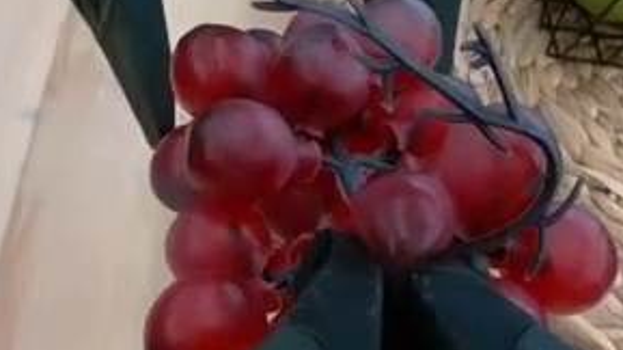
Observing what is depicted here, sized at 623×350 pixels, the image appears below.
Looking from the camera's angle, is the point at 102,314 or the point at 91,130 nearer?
the point at 102,314

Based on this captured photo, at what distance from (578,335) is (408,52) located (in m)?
0.23

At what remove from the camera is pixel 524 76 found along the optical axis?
397 mm

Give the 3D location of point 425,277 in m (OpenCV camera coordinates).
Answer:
(0.014, 0.013, 0.088)

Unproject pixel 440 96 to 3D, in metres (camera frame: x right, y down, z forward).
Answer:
(0.023, -0.014, 0.126)

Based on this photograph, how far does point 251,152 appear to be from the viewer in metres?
0.11

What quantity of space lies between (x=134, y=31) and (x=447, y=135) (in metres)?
0.08

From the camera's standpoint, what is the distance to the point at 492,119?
0.375ft

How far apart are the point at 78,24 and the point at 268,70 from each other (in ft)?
0.91

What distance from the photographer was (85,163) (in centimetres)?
32.7

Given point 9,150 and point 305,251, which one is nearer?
point 305,251

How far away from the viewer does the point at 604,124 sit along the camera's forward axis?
388 mm

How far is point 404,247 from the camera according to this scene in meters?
0.09

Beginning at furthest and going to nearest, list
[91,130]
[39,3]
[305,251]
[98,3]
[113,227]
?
[39,3]
[91,130]
[113,227]
[98,3]
[305,251]

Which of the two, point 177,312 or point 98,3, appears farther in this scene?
point 98,3

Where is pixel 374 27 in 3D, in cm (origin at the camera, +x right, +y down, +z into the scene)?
(1.2, -2.7, 12.8)

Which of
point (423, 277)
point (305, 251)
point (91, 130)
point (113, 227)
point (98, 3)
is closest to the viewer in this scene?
point (423, 277)

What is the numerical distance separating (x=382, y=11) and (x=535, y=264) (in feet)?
0.19

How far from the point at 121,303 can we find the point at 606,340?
0.21 metres

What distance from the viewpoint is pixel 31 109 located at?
33.7cm

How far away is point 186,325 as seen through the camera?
0.11 m

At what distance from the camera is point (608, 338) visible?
0.31 meters
